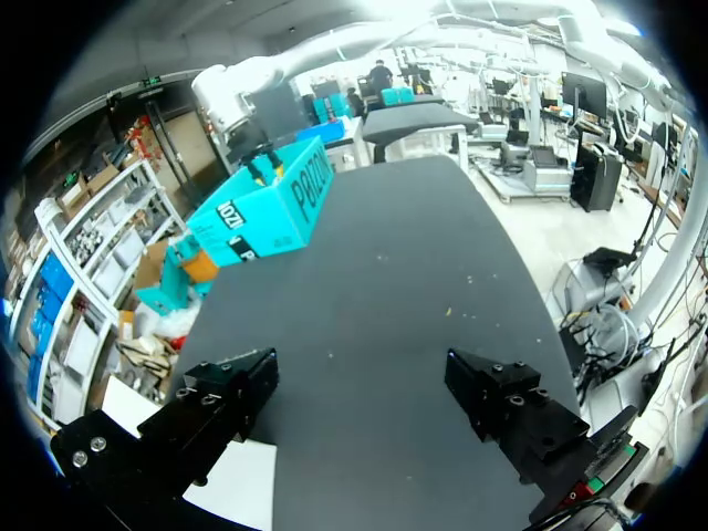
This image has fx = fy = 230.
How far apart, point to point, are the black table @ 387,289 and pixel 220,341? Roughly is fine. That's roughly 33 cm.
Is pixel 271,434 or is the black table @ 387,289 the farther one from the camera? That's the black table @ 387,289.
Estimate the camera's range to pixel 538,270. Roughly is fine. I'd estimate 109 cm.
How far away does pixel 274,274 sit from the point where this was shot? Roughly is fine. Its depth is about 47 cm.
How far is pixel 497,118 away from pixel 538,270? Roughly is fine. ~291 cm
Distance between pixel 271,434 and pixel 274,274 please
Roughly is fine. 31 cm
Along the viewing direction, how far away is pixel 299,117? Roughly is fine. It's 144 cm away.
